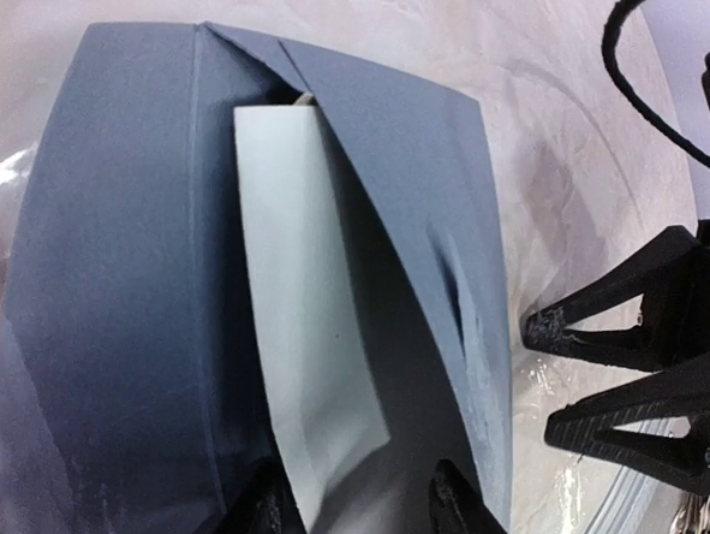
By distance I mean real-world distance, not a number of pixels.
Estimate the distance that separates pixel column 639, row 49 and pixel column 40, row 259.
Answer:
18.0 in or so.
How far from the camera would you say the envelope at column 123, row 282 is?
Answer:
Looks like 2.9 in.
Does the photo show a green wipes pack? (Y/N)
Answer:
N
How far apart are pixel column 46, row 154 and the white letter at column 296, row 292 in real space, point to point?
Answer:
Close to 2.4 in.
